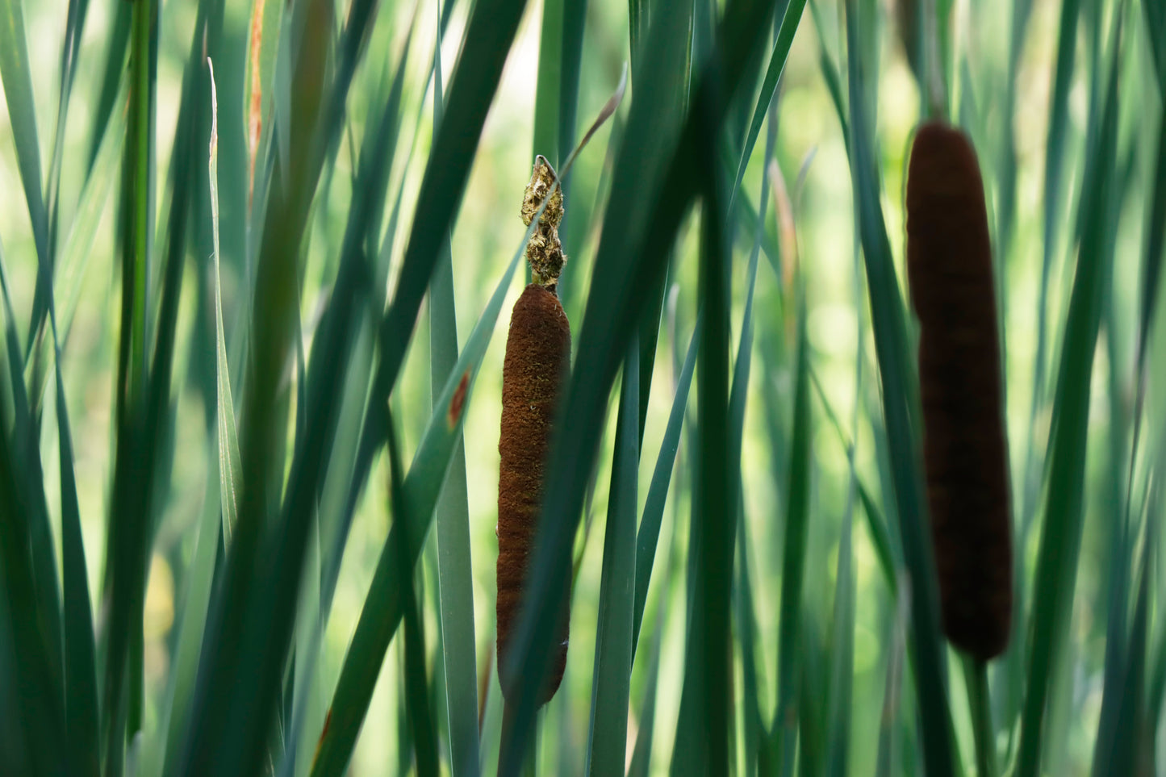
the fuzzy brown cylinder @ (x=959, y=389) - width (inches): 0.9
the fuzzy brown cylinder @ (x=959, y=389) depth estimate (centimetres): 34.1
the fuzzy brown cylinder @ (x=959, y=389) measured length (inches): 6.3
